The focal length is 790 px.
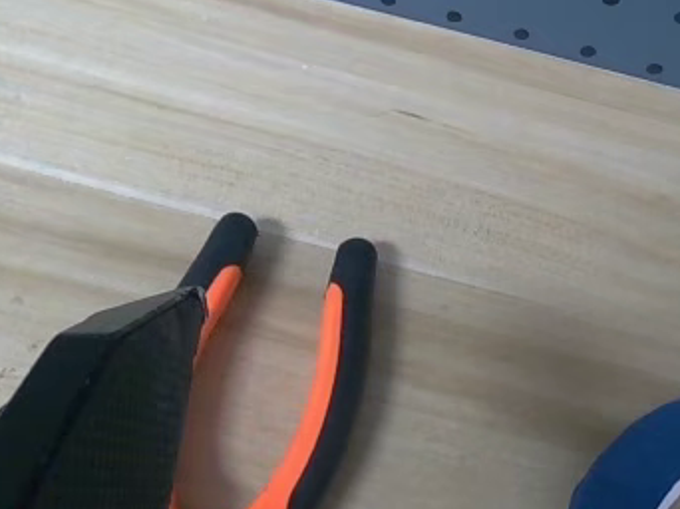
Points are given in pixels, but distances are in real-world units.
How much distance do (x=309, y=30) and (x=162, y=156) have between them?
71 mm

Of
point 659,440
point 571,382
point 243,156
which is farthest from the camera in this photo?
point 243,156

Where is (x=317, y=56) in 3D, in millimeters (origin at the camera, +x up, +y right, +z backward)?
(67, -7, -264)

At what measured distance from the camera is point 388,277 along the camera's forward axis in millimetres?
223

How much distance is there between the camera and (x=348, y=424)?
189 millimetres

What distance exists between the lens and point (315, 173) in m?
0.240

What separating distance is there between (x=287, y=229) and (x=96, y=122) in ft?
0.227

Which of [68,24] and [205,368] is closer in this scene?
[205,368]

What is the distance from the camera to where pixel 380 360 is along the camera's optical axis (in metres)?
0.209

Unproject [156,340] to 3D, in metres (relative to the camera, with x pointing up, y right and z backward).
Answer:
(-0.010, -0.020, -0.089)

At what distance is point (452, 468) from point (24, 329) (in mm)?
115

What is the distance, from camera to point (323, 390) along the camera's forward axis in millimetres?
191

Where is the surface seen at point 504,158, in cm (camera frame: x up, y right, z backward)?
(3.1, 5.3, -24.8)

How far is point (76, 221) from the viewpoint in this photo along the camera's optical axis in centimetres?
22.5

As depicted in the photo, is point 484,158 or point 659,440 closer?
point 659,440

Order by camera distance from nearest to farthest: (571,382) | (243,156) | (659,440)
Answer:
(659,440), (571,382), (243,156)

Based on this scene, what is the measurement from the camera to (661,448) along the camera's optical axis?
180mm

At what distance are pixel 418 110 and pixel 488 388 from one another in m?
0.097

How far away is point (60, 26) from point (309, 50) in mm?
81

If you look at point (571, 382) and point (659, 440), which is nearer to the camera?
point (659, 440)

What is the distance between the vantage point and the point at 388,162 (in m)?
0.244

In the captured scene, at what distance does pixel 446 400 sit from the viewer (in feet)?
0.672

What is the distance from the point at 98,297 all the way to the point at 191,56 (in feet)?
0.297
